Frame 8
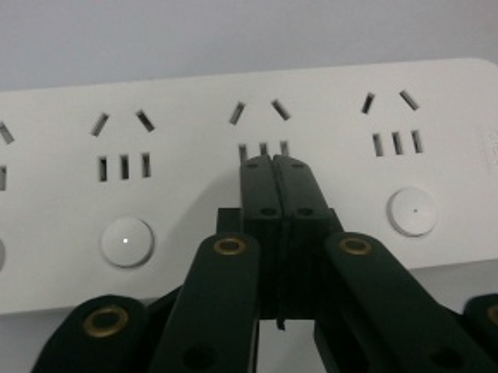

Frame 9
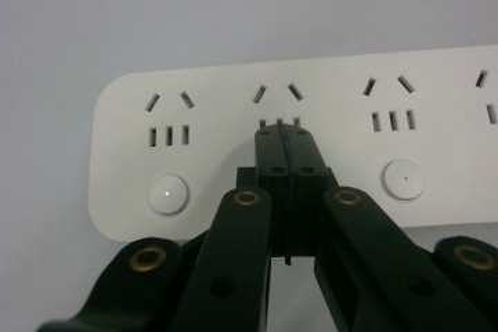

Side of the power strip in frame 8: left.
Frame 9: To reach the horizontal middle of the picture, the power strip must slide left.
